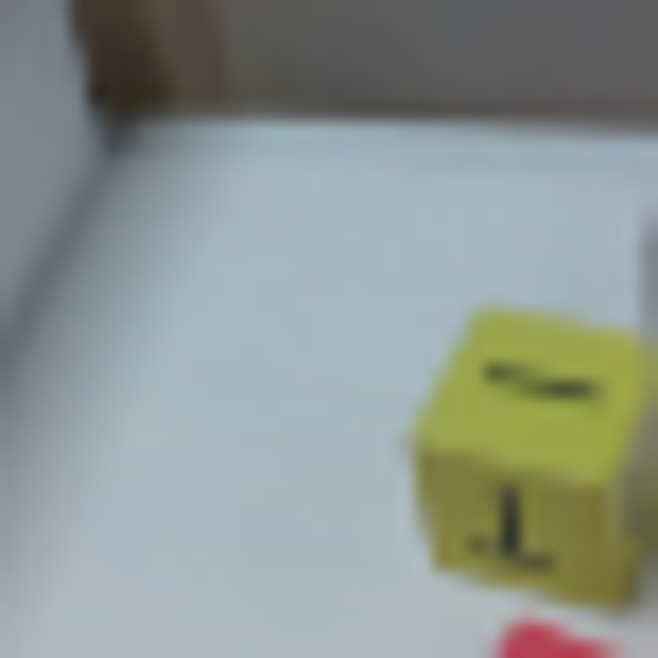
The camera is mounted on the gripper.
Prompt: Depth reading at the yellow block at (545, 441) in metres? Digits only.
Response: 0.285

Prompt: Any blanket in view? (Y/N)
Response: N

